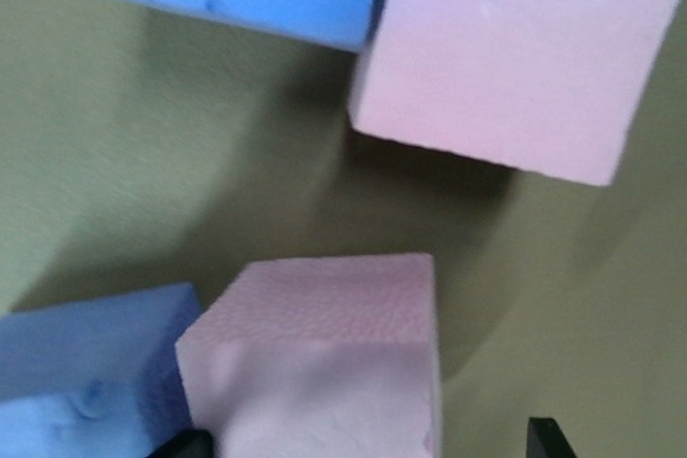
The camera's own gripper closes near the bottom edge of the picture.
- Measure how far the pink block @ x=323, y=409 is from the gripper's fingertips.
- Roughly 40 mm
